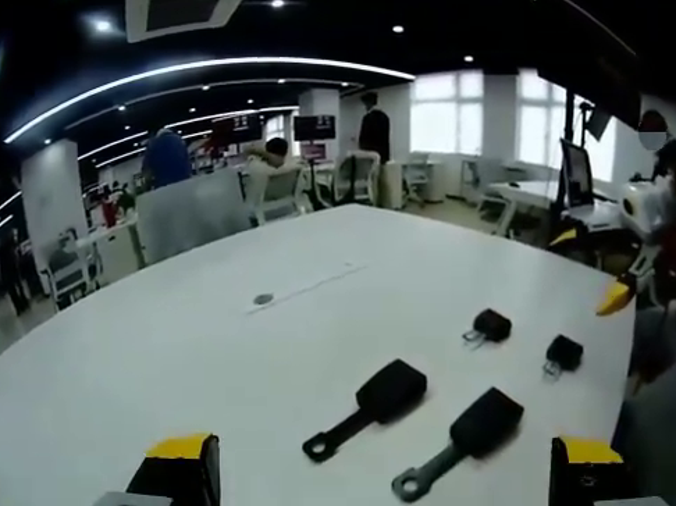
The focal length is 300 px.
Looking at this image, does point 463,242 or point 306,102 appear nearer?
point 463,242

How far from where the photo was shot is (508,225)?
2066mm

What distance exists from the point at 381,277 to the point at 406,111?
18.098ft

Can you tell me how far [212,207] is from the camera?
1114 mm

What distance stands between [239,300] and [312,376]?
0.902 ft

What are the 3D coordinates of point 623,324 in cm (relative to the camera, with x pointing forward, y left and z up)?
(33.9, -52.5, -11.1)

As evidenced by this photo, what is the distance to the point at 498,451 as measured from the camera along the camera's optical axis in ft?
0.684

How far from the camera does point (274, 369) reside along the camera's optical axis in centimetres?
37.1

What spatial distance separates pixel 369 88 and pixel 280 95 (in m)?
1.948

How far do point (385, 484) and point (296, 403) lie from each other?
145 mm

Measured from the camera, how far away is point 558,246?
322 millimetres

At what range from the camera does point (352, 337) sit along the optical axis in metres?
0.422

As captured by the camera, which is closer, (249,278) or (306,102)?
(249,278)

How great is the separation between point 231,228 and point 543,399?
3.790 ft

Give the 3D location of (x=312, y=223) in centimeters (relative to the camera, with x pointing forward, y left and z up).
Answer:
(105.9, 9.4, 10.9)

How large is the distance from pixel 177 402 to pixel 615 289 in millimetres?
578

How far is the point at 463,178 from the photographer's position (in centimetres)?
453.4

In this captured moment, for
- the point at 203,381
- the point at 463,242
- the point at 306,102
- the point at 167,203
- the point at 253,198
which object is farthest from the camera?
the point at 306,102

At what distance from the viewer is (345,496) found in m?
0.195

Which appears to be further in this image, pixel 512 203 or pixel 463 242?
pixel 512 203

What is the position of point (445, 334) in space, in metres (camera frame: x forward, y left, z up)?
(0.402, -0.159, -0.119)

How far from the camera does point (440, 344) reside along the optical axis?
1.256 feet

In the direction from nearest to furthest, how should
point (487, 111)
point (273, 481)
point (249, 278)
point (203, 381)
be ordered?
point (273, 481), point (203, 381), point (249, 278), point (487, 111)
